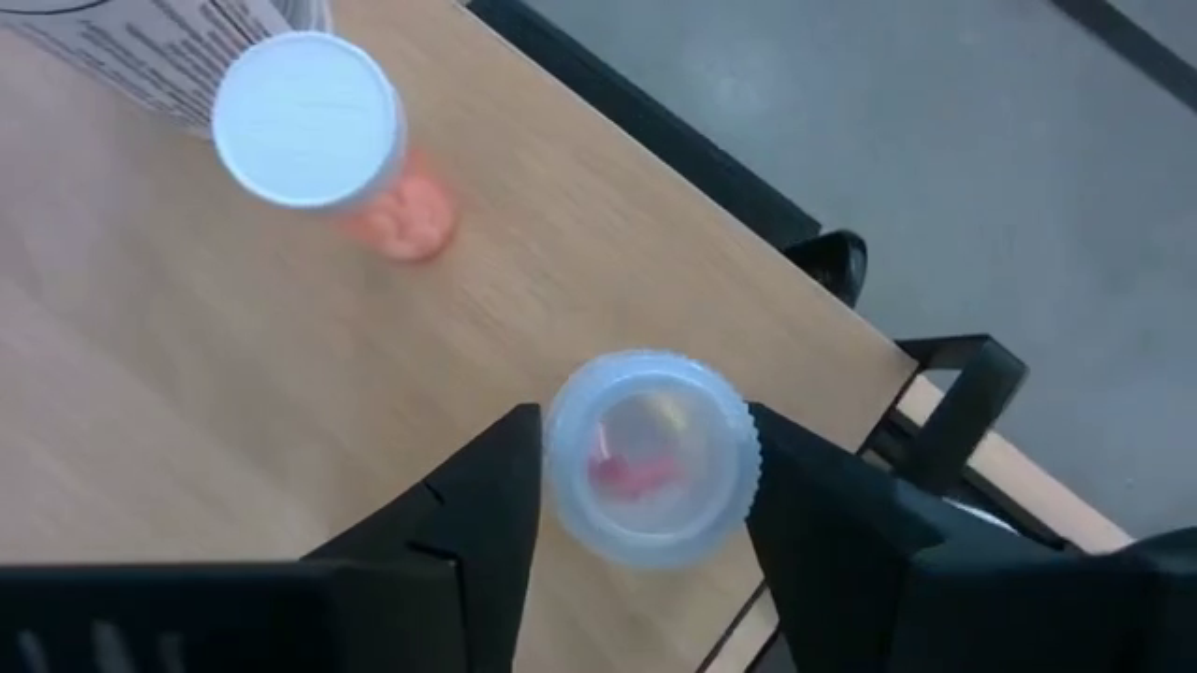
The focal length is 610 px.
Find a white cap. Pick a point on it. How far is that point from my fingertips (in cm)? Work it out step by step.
Where the fingertips would meet: at (653, 437), depth ~ 10.9 cm
White cap: at (309, 124), depth ~ 9.1 cm
Forward = object depth - fingertip depth = 9.1 - 10.9 = -1.8 cm
Right of the fingertips ~ -5.3 cm
Down from the fingertips ~ -5.0 cm
Distance = sqrt(forward**2 + right**2 + down**2) = sqrt((-1.8)**2 + (-5.3)**2 + (-5.0)**2) = 7.5 cm
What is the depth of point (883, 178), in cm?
114.2
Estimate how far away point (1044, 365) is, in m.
1.139
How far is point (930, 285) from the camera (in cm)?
113.4
